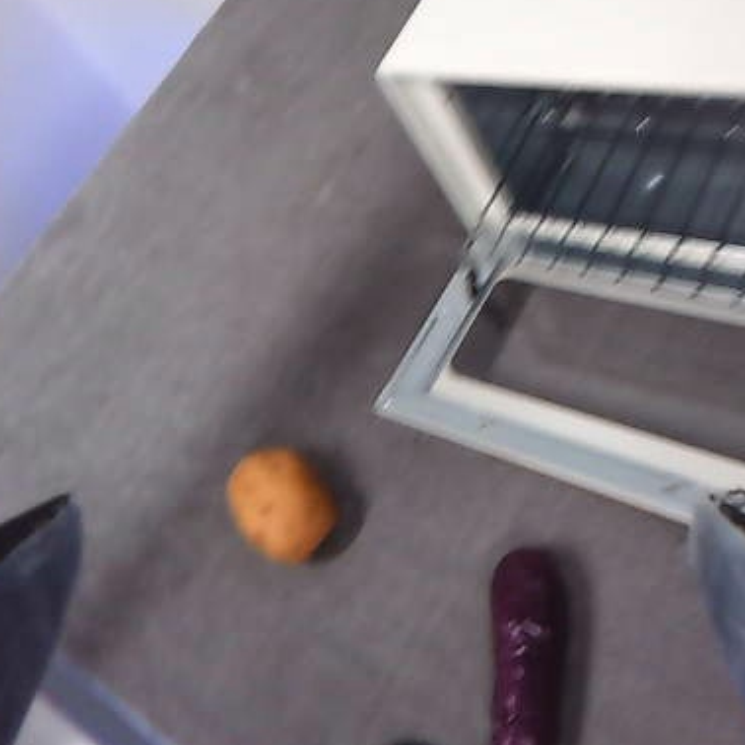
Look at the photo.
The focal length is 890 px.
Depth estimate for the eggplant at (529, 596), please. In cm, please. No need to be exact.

50 centimetres

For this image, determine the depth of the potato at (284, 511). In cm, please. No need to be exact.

58 centimetres

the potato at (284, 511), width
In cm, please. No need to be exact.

8 centimetres

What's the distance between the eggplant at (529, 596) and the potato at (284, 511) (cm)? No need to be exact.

17 centimetres

